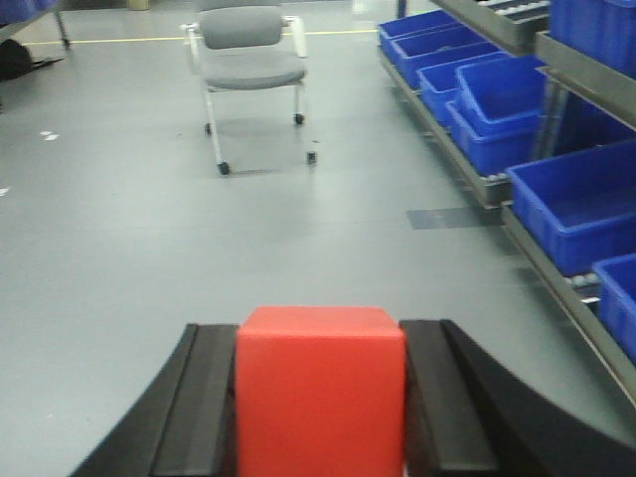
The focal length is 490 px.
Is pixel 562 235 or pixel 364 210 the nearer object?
pixel 562 235

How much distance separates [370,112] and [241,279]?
57.08 inches

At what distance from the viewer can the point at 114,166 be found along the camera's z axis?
233.3cm

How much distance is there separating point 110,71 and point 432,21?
86.96 inches

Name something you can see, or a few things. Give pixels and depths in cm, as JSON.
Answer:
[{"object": "matte red block", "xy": [320, 397], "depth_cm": 9.6}]

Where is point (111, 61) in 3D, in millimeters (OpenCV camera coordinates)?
(-1520, -1171, 3643)

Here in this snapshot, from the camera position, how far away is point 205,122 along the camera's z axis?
8.885 feet

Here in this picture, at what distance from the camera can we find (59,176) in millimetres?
2268

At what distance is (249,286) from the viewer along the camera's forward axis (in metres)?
1.626

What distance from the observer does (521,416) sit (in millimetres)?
76

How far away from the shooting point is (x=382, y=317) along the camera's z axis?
4.32 inches

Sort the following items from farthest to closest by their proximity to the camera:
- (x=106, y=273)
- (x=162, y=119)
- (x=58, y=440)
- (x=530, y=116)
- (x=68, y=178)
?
(x=162, y=119) → (x=68, y=178) → (x=106, y=273) → (x=530, y=116) → (x=58, y=440)

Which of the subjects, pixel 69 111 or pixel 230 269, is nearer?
pixel 230 269

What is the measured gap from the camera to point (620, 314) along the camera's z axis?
3.088 ft

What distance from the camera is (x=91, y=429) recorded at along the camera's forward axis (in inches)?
48.15

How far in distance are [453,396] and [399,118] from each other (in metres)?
2.673

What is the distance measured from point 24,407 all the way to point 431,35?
2.234 m

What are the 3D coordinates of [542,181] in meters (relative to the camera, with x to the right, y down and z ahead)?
(0.587, -0.106, 1.323)
